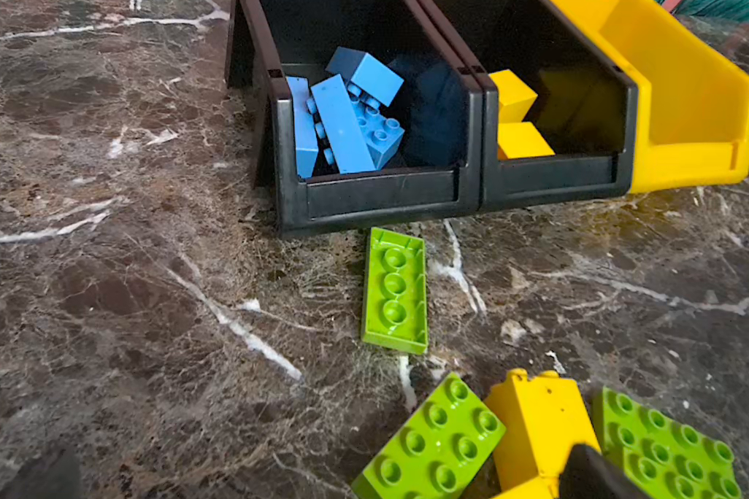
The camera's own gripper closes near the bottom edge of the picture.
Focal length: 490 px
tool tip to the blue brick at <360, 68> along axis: 25cm
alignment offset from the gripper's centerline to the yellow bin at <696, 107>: right: 31cm and down: 3cm
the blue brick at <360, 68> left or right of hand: right
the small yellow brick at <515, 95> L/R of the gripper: right
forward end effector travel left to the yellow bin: 31cm
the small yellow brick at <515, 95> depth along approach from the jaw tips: 29cm
